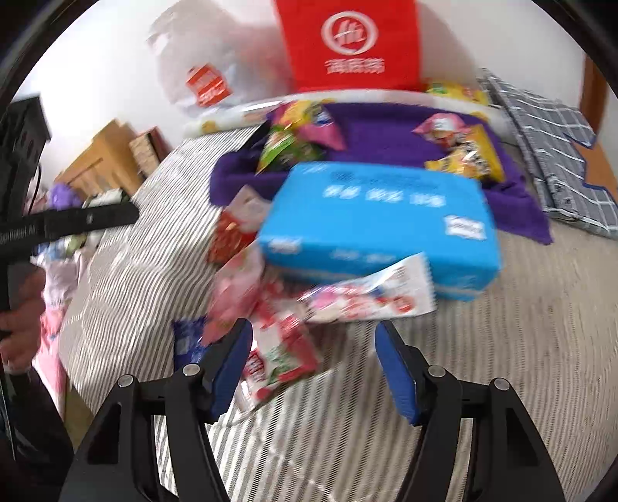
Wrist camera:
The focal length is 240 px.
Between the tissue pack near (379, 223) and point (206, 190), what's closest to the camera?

the tissue pack near (379, 223)

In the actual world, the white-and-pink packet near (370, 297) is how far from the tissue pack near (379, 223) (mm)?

43 mm

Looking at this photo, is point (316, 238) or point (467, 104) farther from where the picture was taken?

point (467, 104)

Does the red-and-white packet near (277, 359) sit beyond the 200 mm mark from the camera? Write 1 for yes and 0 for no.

0

